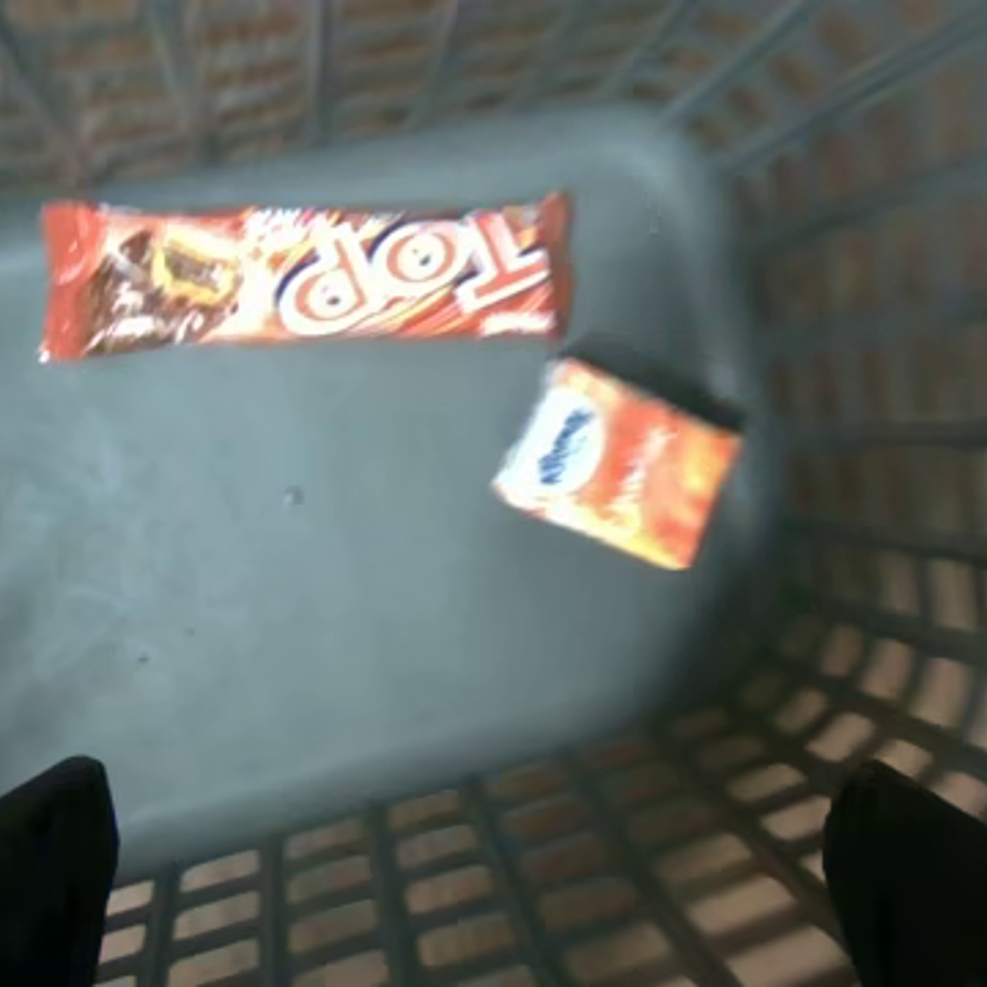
Q: Is the breadth of the small orange box smaller than 42 mm? (yes/no)
A: No
Q: How far is the red snack wrapper at 248,275 from me, looking through this camera, in mm? A rough figure will do. Number only.
A: 293
